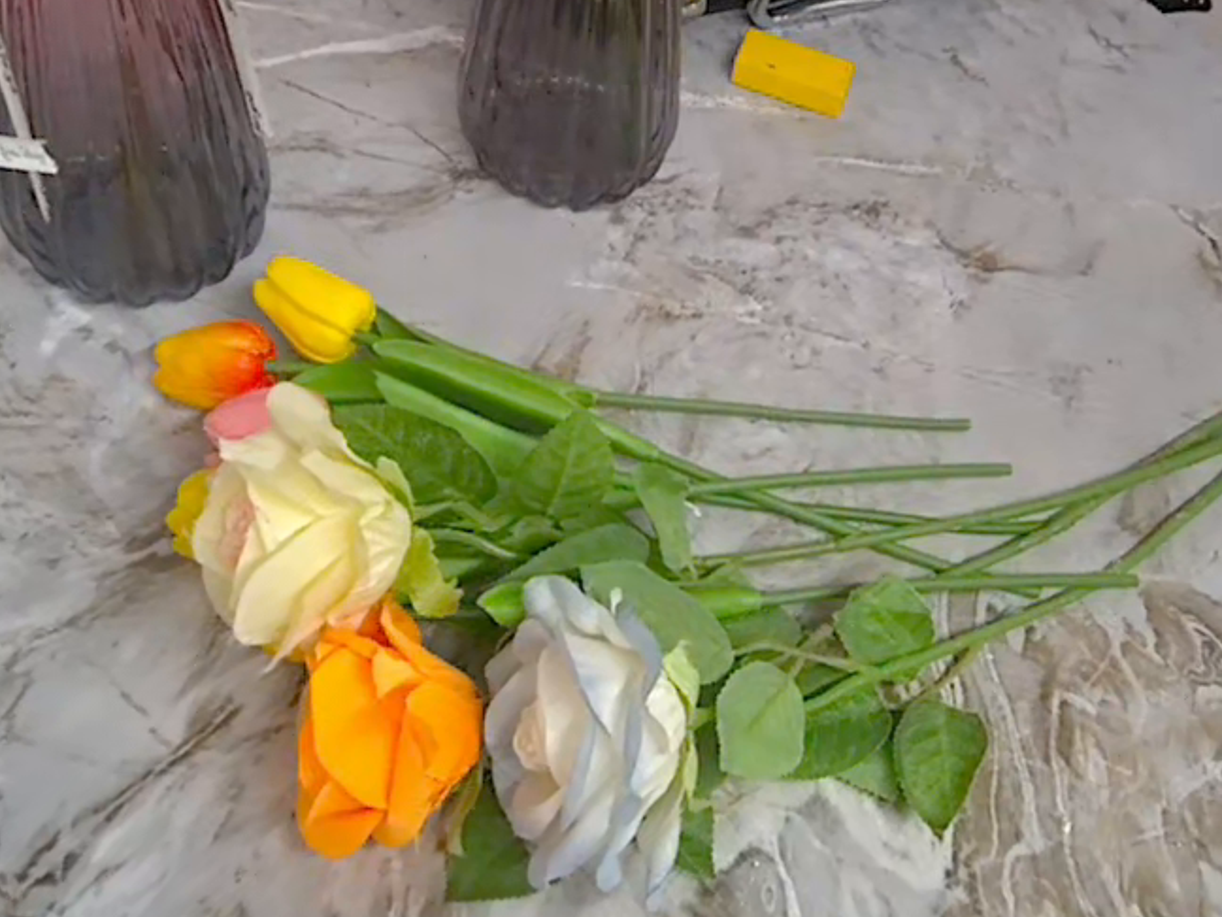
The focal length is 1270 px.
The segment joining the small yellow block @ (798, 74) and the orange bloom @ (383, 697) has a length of 15.5 inches.
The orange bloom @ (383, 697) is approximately 2.0 inches in width.
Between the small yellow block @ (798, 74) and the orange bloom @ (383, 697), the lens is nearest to the orange bloom.
